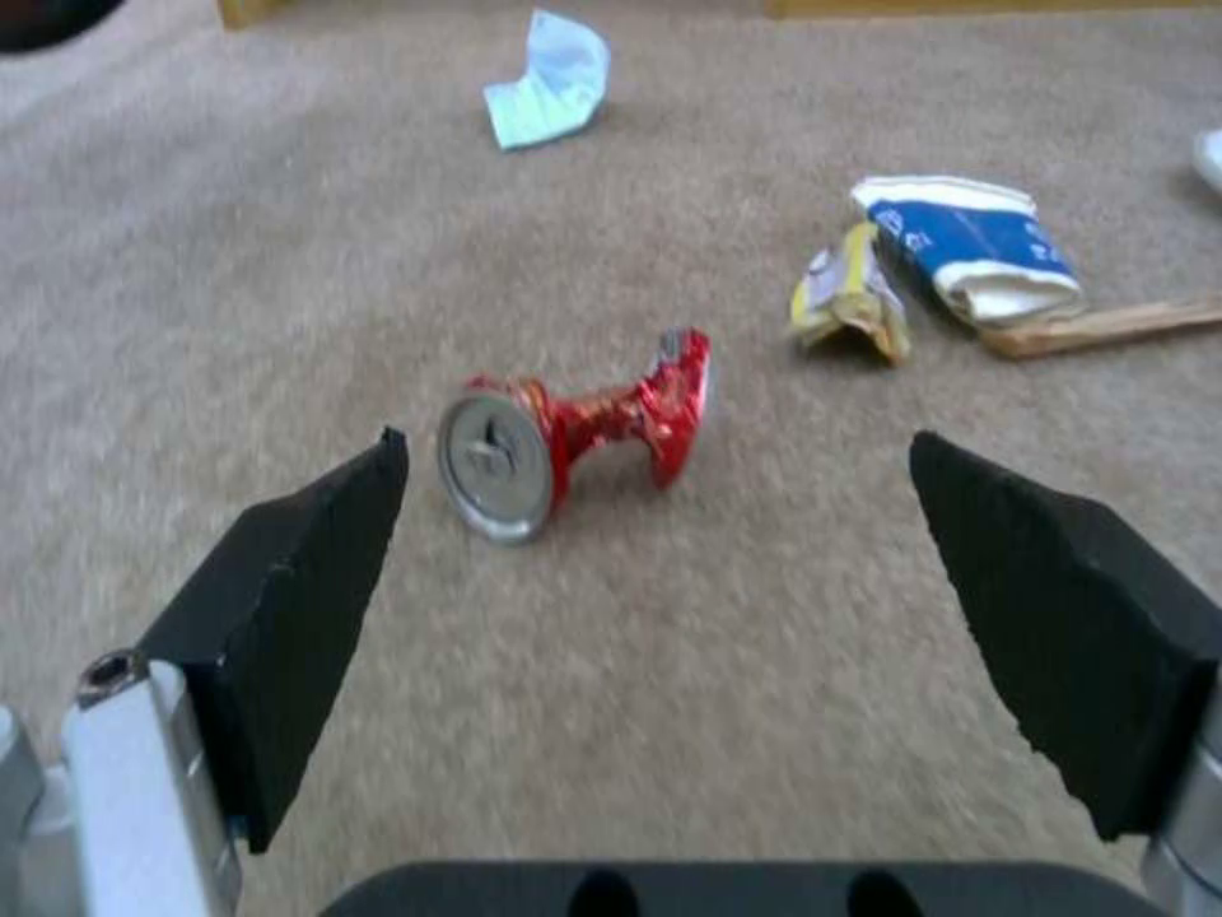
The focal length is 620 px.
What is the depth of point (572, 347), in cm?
36.8
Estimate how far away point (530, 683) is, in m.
0.242
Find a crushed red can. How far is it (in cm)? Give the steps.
Location: (511, 441)
Opposite edges: (441, 473), (706, 408)
Apparent span = √((706 - 441)² + (473 - 408)²) = 273 px
Physical span ≈ 12.0 cm
Depth = focal length · physical span / apparent span = 620 · 12.0 / 273 = 27.3 cm
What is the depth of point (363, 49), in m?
0.751
